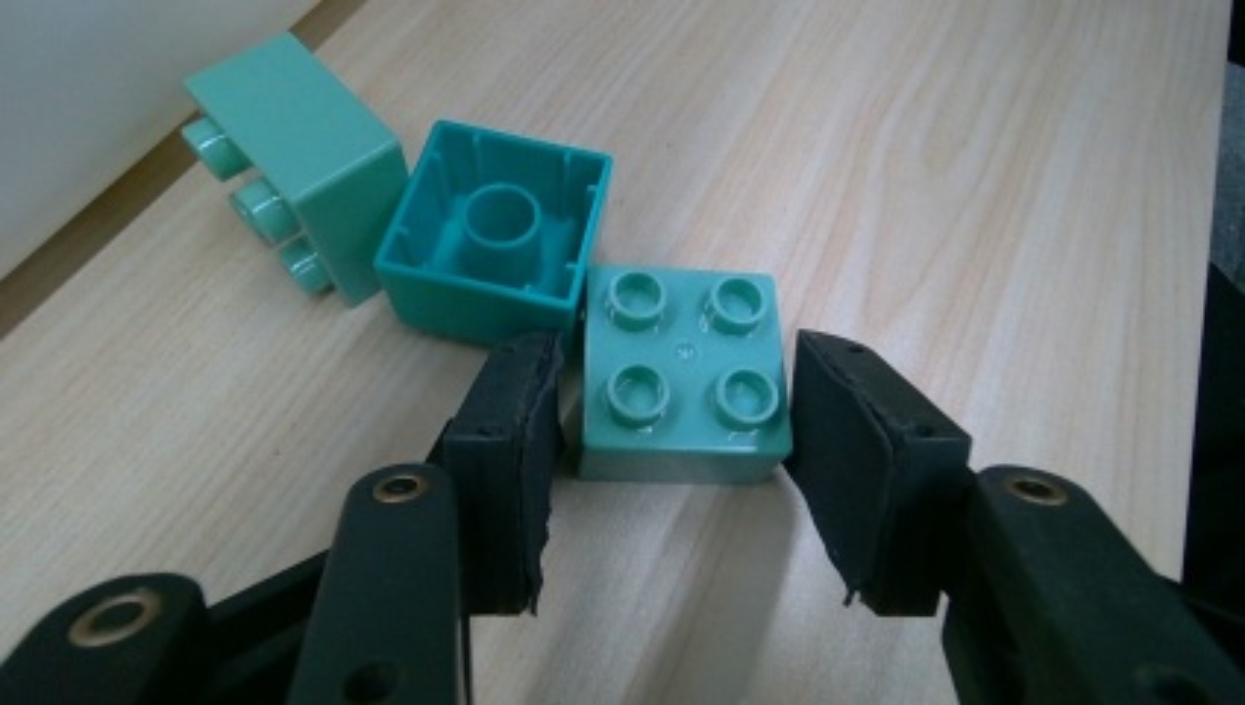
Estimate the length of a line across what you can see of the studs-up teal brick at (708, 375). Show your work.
True size ≈ 3.0 cm
Edges: (584, 372), (786, 377)
Apparent size = sqrt((786 - 584)^2 + (377 - 372)^2) = 202 px
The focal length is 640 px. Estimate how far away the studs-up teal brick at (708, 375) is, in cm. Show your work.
Depth = focal length * true size / apparent size = 640 * 3.0 / 202 = 9.5 cm
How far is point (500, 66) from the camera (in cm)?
14.9
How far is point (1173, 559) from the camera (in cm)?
11.2
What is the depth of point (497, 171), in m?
0.11
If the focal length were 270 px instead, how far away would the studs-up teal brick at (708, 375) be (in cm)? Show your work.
Depth = focal length * true size / apparent size = 270 * 3.0 / 202 = 4.0 cm
